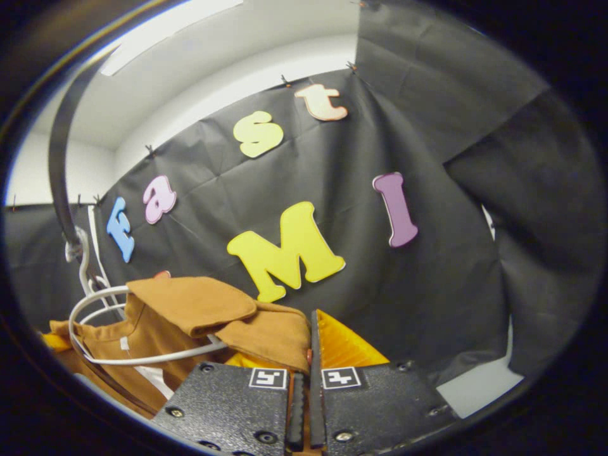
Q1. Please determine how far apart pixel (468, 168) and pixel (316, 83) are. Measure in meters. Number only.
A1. 0.863

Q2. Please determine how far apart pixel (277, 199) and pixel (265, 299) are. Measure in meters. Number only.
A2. 0.401

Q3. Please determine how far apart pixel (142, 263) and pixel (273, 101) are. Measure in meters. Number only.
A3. 1.073

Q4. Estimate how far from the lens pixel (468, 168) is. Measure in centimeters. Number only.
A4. 50.1

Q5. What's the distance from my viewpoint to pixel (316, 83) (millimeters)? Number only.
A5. 817

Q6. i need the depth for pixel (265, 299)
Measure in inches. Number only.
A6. 25.5

